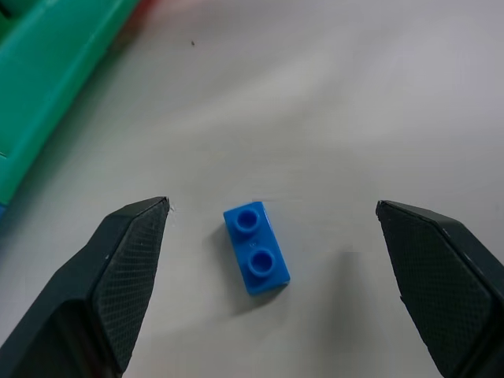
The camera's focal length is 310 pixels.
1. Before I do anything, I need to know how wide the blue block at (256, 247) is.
0.7 in
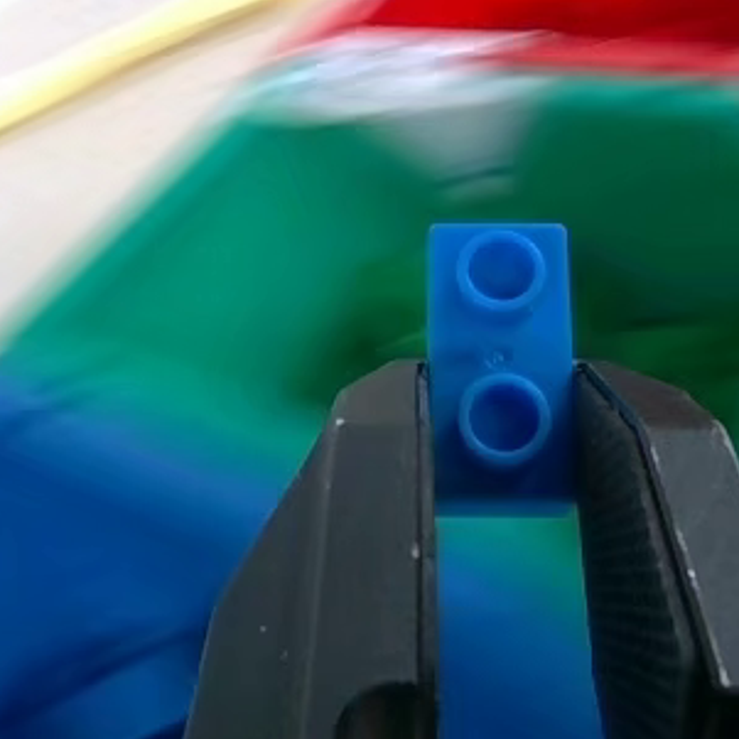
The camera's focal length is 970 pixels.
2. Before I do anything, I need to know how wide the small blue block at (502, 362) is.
0.6 in
